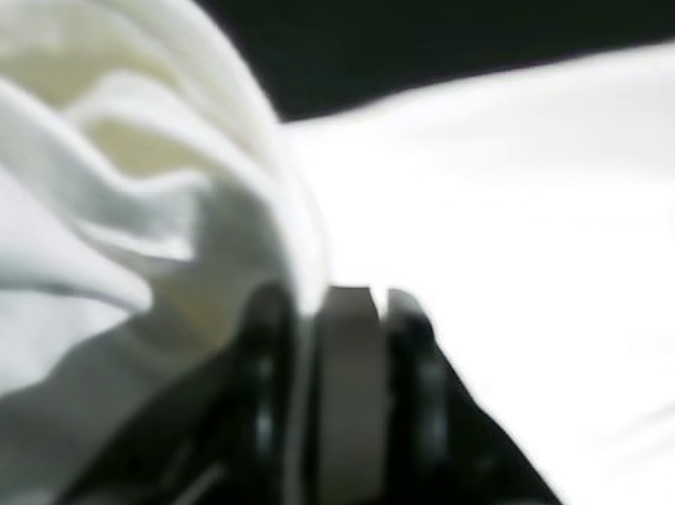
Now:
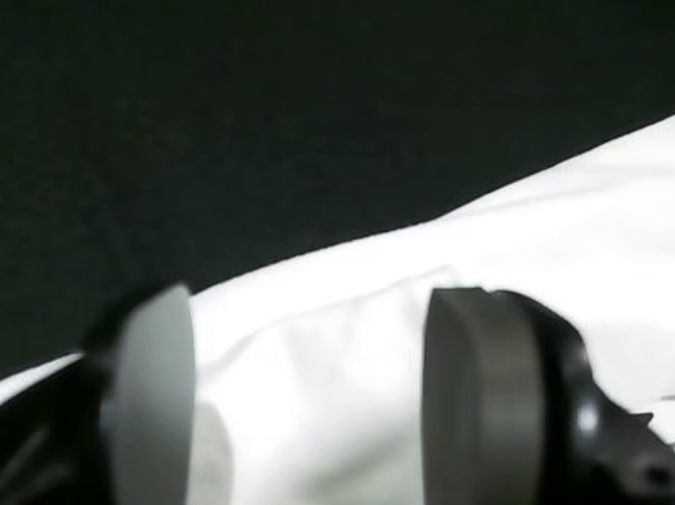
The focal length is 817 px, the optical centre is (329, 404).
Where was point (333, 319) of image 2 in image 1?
out of view
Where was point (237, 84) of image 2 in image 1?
out of view
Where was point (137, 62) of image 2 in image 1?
out of view
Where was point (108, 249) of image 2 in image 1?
out of view
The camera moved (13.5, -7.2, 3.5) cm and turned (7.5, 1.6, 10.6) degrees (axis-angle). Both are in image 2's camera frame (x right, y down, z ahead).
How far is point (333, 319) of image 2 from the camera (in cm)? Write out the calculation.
Same point in image 1: out of view, so can't triangulate
Depth by eye ≈ 26.4 cm
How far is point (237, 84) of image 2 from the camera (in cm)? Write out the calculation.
Same point in image 1: out of view, so can't triangulate
Depth by eye ≈ 28.5 cm
